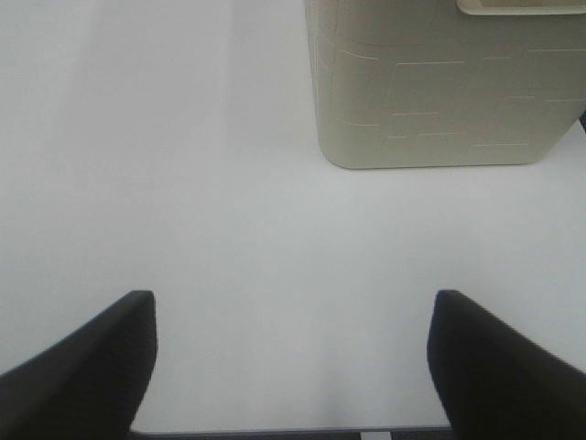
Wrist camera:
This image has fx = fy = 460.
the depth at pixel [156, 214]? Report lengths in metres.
It's 0.385 m away.
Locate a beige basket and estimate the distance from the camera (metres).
[429, 82], 0.320 m
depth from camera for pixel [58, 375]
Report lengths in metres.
0.077 m or so.
